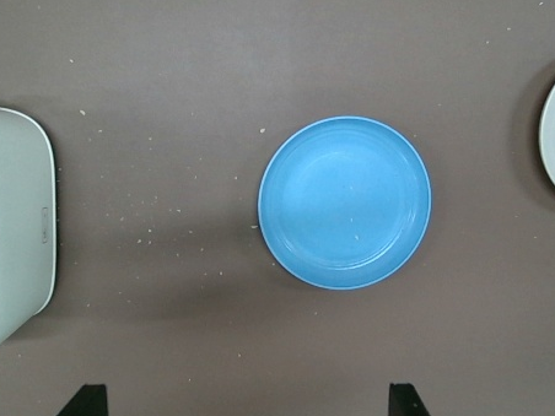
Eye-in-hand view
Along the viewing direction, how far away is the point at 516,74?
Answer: 55.2 centimetres.
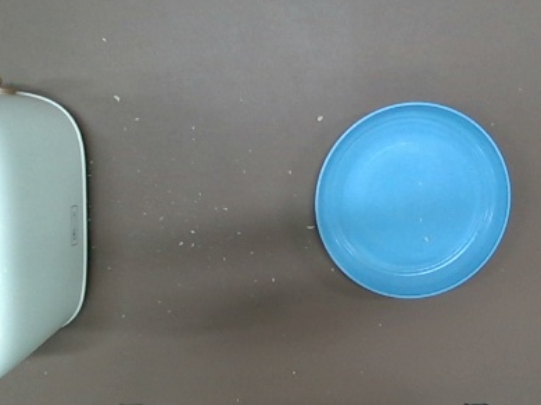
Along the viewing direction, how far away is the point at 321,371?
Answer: 58.0 centimetres.
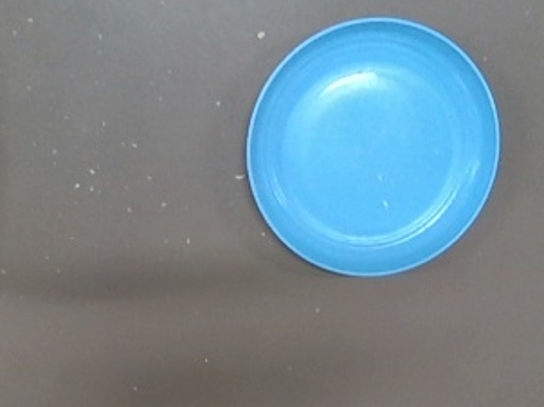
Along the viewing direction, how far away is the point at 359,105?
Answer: 57.1 centimetres.
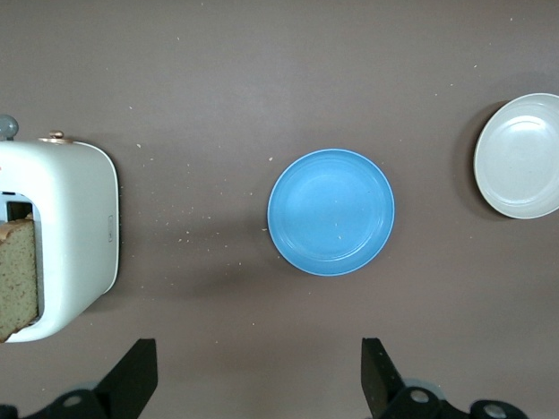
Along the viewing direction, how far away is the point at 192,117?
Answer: 51.5 centimetres.
